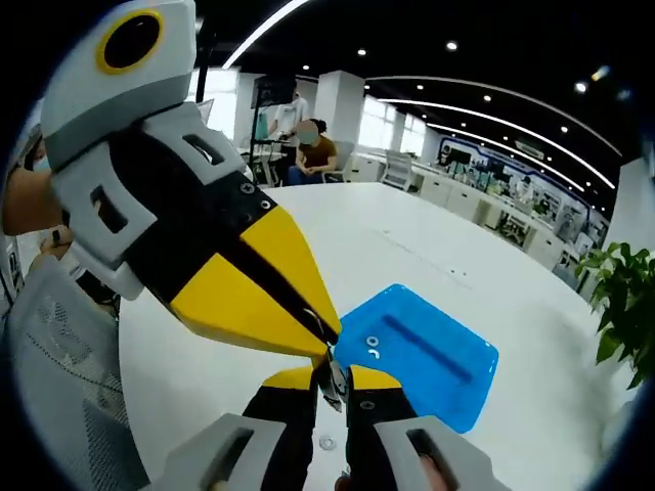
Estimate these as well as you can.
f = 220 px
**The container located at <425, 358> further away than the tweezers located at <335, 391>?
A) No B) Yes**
B) Yes

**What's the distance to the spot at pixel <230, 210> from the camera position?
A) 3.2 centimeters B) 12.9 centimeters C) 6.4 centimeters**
C) 6.4 centimeters

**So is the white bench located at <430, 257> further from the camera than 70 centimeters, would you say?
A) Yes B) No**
B) No

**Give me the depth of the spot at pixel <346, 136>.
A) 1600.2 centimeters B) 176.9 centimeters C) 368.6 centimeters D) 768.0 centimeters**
C) 368.6 centimeters

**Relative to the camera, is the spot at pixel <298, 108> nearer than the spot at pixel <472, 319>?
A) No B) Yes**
A) No

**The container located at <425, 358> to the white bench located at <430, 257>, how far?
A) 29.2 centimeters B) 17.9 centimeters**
A) 29.2 centimeters

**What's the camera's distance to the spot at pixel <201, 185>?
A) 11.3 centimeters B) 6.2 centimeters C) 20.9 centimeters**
B) 6.2 centimeters

